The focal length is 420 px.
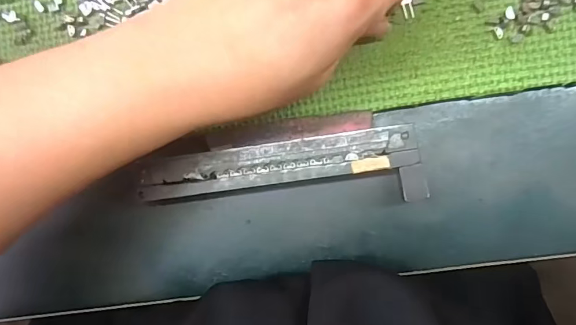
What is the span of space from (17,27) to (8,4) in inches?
0.61

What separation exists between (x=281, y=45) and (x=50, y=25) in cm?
16.2

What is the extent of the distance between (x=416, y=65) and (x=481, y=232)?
0.323ft

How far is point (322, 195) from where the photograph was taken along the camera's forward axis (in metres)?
0.237

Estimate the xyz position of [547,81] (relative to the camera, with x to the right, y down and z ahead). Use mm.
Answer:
(138, -43, 220)

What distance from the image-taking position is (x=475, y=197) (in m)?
0.230

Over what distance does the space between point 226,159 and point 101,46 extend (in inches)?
3.15

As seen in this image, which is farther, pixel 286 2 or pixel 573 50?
pixel 573 50

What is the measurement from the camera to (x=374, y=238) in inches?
9.28

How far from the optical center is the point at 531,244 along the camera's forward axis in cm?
22.6

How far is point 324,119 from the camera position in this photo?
23.1cm

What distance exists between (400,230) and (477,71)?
9.6cm

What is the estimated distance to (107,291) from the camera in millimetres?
254

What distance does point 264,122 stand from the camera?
0.233 meters

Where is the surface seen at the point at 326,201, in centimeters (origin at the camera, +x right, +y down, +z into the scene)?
(2.2, 2.2, 23.7)

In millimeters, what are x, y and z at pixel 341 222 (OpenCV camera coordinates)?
(31, 34, 237)

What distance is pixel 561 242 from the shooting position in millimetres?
226

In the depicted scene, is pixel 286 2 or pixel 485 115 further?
pixel 485 115

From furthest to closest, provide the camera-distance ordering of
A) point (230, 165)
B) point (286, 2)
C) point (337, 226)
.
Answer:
1. point (337, 226)
2. point (230, 165)
3. point (286, 2)

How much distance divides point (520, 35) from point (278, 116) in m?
0.135

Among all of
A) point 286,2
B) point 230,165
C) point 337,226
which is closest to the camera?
point 286,2

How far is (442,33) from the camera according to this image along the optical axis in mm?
224

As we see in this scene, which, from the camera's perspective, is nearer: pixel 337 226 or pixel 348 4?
pixel 348 4
